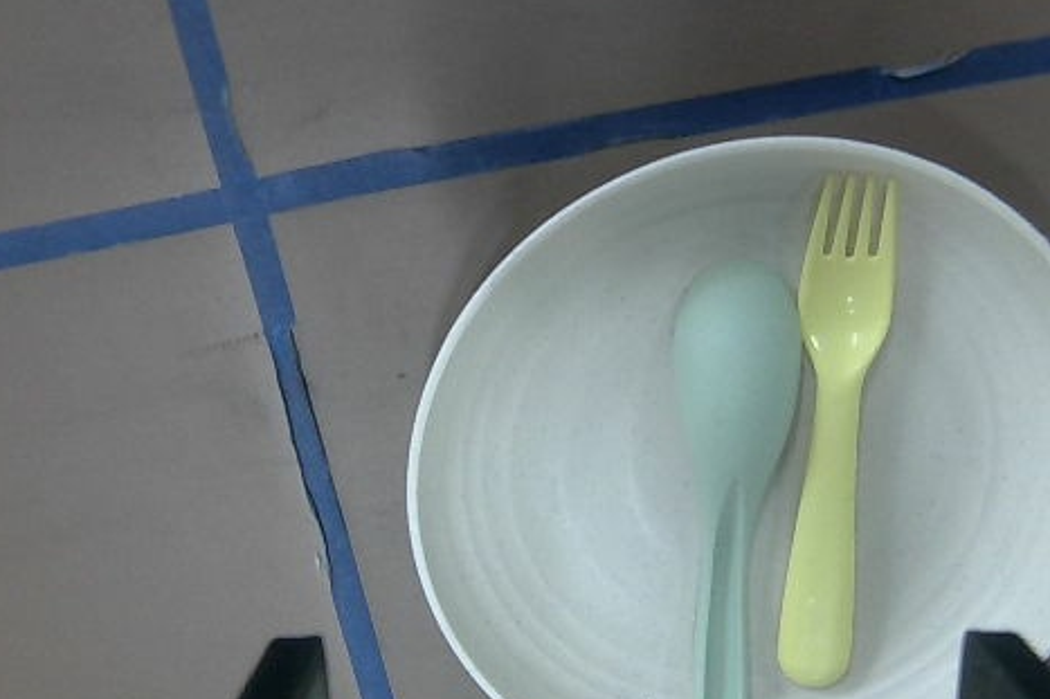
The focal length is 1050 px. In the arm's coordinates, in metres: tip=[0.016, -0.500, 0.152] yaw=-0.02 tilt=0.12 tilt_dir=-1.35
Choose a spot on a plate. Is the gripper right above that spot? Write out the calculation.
Plate: at (556, 538)
Where the gripper would land: (602, 365)
Error right in the picture ≈ -0.014 m
Error up in the picture ≈ -0.052 m
Picture right, in the arm's axes = (cos(yaw), sin(yaw)) = (cos(-0.02), sin(-0.02)) = (1.000, -0.020)
Picture up, in the arm's axes = (-sin(yaw), cos(yaw)) = (0.020, 1.000)
Move = error right × picture right + error up × picture up = -0.014 × (1.000, -0.020) + (-0.052) × (0.020, 1.000) = (-0.015, -0.052) m
Target = tip + move = (0.016, -0.500) + (-0.015, -0.052) = (0.001, -0.552) m
Distance to move = √((-0.015)² + (-0.052)²) = 0.054 m
Lined up (within 0.02 m)? 0.054 ≥ 0.02, so no
